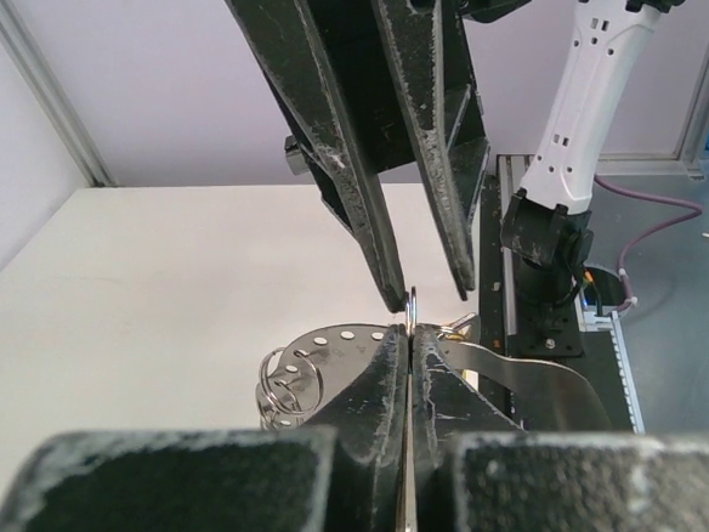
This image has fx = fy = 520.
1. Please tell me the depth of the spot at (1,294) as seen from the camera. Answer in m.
I'd estimate 0.795 m.
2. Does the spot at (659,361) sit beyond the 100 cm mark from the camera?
Nope.
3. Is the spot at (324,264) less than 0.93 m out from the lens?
Yep.
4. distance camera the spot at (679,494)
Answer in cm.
The depth is 2.9 cm.
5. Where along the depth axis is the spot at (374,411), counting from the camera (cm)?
Roughly 8.5 cm.
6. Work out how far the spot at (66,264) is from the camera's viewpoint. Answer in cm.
82.4 cm, roughly.
